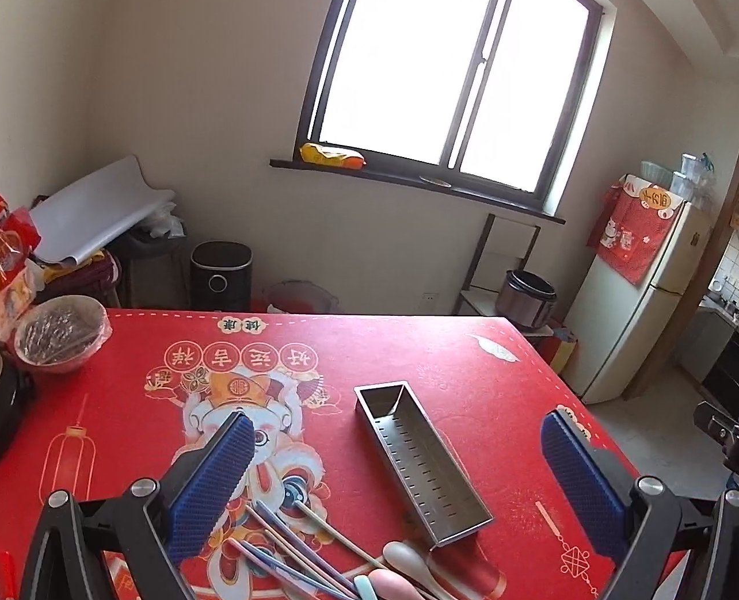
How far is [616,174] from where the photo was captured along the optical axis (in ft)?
5.502

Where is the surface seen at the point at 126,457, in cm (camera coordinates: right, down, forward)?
(-34.4, 21.3, 37.2)

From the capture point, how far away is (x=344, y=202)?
1.396 meters

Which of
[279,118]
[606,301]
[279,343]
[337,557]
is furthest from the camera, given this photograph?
[606,301]

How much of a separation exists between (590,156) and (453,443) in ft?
6.084

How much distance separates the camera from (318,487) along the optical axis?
42.8 cm

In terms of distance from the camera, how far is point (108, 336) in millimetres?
512

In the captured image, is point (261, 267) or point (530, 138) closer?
point (261, 267)

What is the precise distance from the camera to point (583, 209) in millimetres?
1777

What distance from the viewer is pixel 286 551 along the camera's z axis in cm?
33.2

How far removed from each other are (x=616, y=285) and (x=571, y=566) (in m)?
1.777

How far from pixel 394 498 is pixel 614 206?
2022 millimetres

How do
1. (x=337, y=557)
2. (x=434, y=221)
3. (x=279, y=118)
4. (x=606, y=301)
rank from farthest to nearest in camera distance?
(x=606, y=301) → (x=434, y=221) → (x=279, y=118) → (x=337, y=557)

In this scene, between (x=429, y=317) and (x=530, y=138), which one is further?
(x=530, y=138)

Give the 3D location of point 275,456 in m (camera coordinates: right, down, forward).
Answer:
(-0.136, 0.219, 0.455)

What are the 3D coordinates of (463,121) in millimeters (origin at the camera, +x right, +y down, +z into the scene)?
(419, -835, 1458)

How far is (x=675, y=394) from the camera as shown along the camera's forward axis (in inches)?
84.77

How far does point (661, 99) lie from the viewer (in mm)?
1427

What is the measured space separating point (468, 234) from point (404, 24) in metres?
1.039

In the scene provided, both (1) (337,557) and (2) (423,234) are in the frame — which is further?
(2) (423,234)

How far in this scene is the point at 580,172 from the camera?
164.7 centimetres

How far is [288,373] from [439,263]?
1226mm

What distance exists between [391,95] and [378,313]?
1.025 metres
